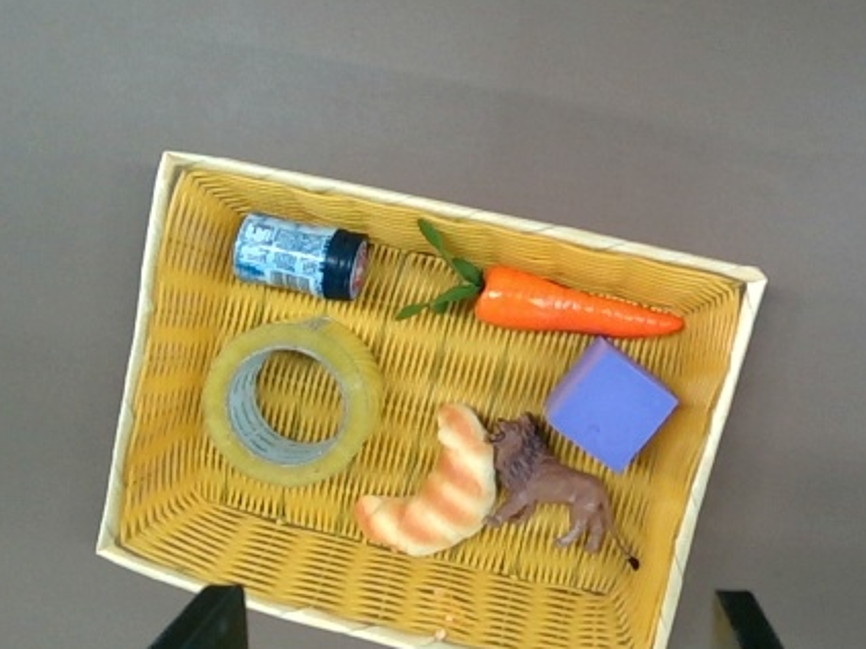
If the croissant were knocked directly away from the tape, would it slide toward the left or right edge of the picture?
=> right
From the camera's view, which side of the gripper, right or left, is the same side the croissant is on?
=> left
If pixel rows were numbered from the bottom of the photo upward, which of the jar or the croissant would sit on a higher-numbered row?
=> the jar
